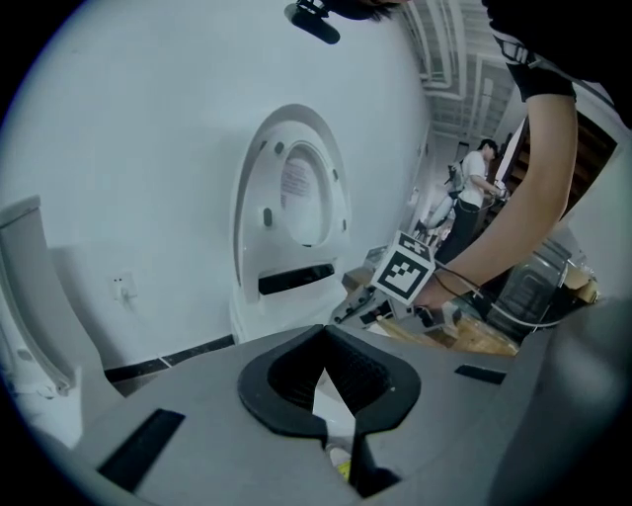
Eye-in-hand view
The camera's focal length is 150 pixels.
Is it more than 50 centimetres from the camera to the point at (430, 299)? no
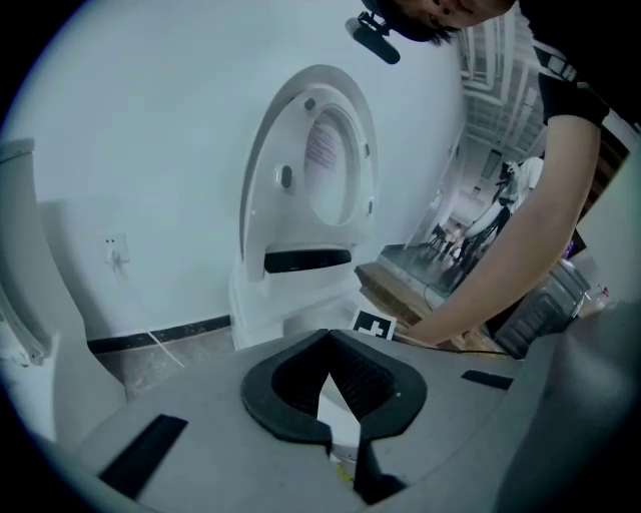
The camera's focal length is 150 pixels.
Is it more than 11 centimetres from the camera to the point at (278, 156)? yes
